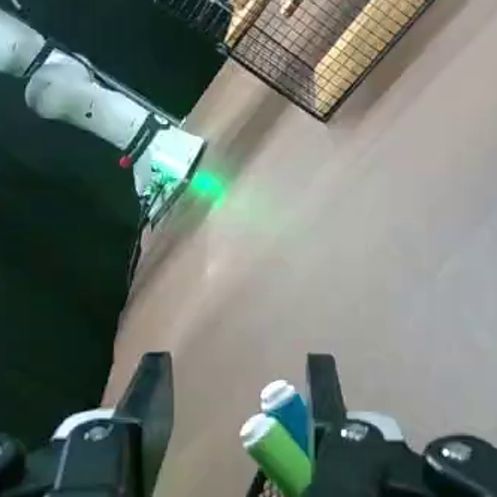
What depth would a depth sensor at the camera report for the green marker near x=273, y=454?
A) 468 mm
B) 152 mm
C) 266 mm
B
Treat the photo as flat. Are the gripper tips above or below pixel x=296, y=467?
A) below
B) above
B
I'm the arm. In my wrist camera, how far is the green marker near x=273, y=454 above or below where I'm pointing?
18 mm down.
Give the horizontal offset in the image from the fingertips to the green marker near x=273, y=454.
9 mm right.
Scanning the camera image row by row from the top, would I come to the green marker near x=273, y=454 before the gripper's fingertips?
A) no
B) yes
A
